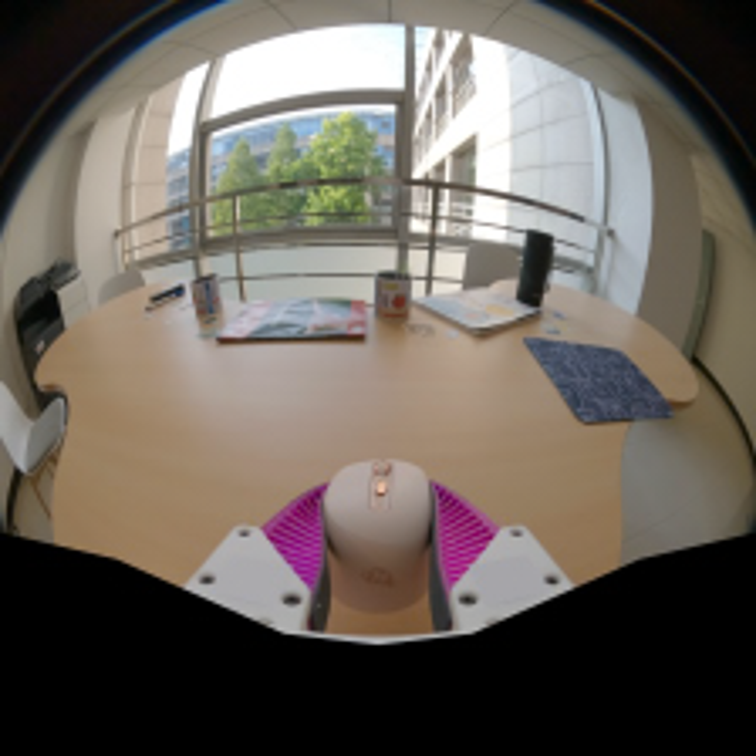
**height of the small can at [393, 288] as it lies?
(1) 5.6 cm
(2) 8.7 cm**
2

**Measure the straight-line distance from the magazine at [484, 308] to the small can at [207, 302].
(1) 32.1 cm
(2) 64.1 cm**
2

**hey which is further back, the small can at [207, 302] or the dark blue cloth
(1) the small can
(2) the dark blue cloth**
1

